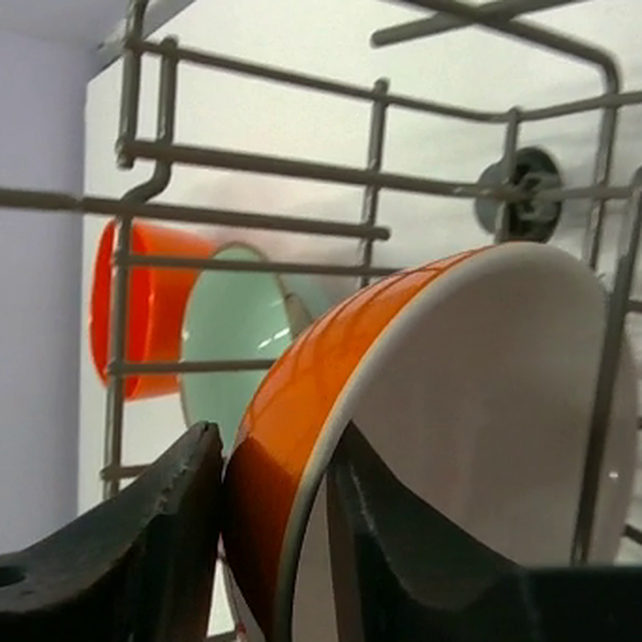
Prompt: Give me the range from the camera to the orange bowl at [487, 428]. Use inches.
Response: 7.6 inches

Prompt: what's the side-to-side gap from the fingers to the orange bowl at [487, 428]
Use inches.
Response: right by 2.1 inches

